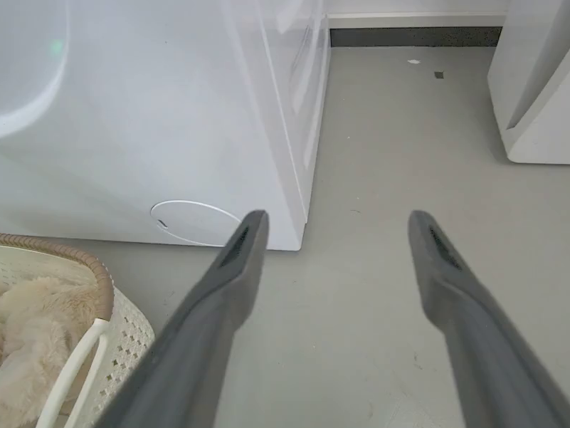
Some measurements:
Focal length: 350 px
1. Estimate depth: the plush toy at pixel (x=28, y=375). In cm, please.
31.9 cm
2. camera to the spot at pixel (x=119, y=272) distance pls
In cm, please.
53.4 cm
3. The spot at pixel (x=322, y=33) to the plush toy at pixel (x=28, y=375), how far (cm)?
60.1 cm
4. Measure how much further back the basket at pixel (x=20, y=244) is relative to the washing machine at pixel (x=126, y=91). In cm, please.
12.2 cm
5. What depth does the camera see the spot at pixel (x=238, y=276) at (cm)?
8.5 cm
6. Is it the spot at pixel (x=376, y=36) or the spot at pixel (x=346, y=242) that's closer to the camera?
the spot at pixel (x=346, y=242)
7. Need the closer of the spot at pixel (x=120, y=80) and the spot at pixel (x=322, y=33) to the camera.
the spot at pixel (x=120, y=80)
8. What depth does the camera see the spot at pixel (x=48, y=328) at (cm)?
33.7 cm
